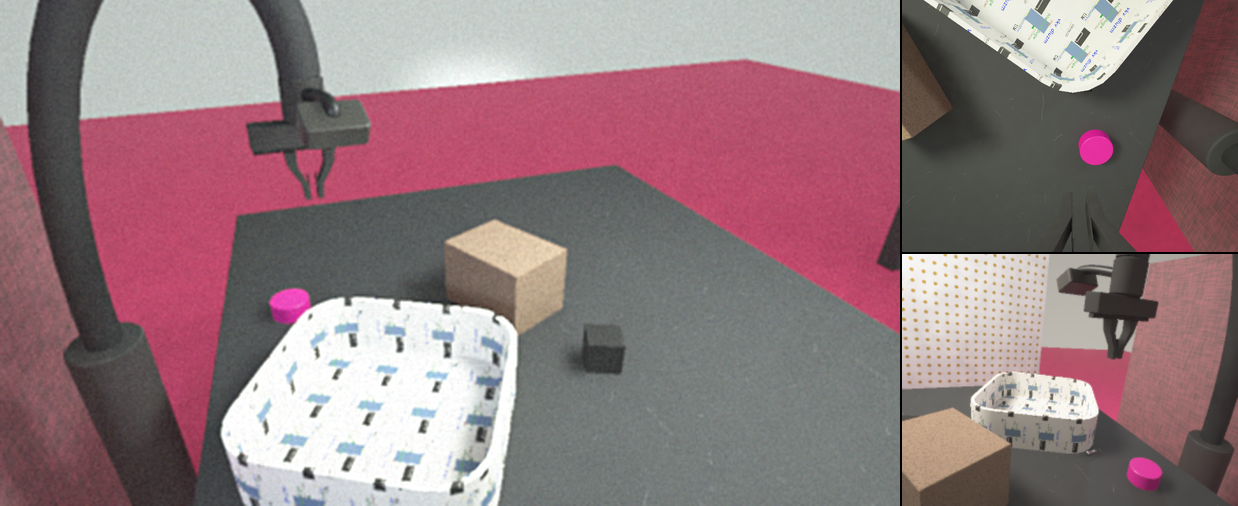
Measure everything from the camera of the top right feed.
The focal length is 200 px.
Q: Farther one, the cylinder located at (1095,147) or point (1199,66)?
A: Point (1199,66), by depth.
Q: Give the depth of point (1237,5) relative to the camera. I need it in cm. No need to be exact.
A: The camera is 58cm from point (1237,5).
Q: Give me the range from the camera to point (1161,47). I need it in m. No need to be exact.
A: It's about 0.27m away.
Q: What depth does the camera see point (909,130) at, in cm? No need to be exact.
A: The camera is 21cm from point (909,130).
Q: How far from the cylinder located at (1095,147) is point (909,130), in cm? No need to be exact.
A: About 23cm apart.
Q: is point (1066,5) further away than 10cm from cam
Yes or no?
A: Yes
